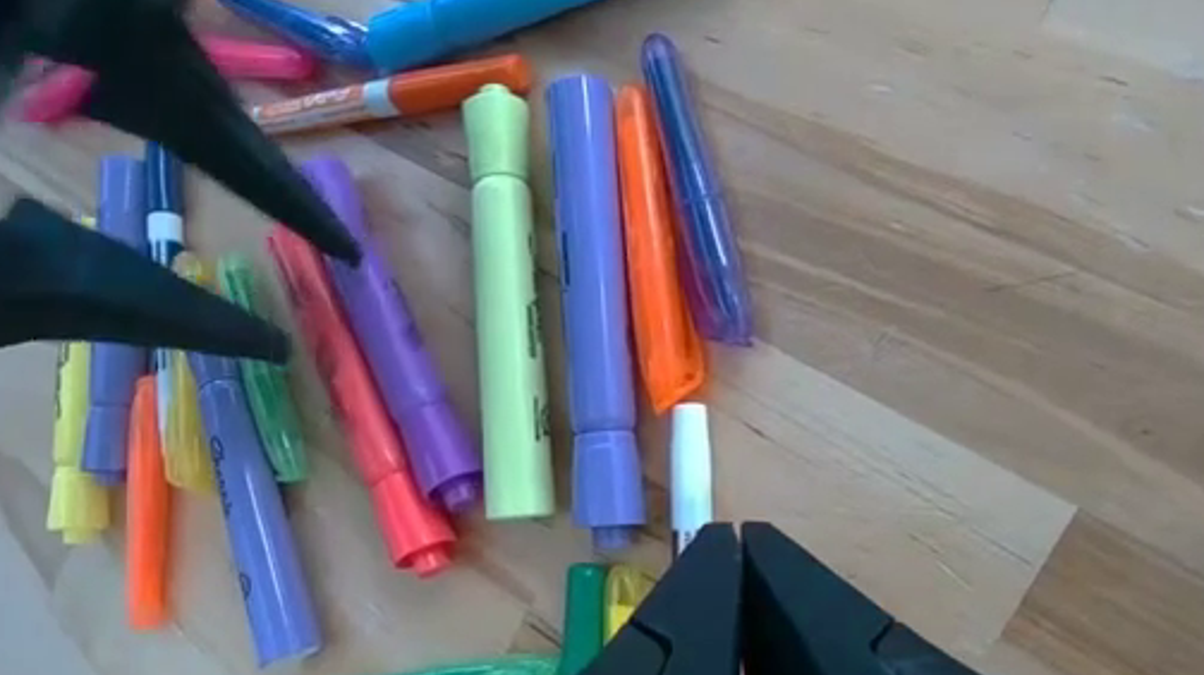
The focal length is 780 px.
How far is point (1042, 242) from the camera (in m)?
0.167
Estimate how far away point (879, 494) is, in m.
0.176
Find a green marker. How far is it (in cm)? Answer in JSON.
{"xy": [515, 393], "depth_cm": 20.0}
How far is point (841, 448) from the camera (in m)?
0.181
